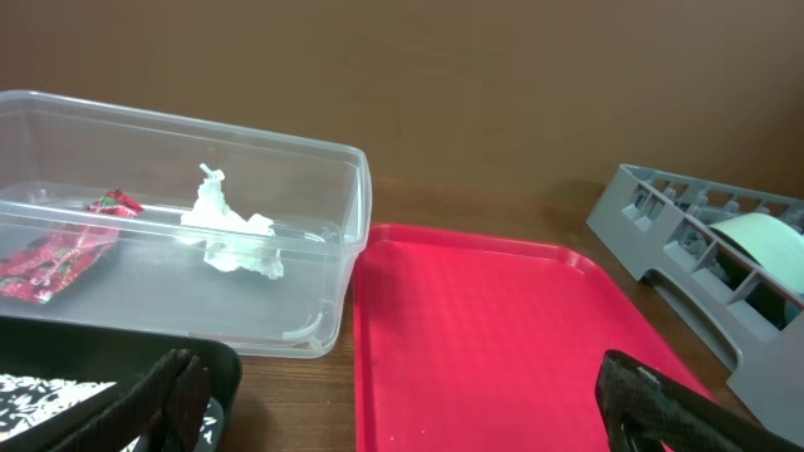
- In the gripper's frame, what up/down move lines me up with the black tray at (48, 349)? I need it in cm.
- 9.9 centimetres down
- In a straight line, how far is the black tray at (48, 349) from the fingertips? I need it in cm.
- 25.8 centimetres
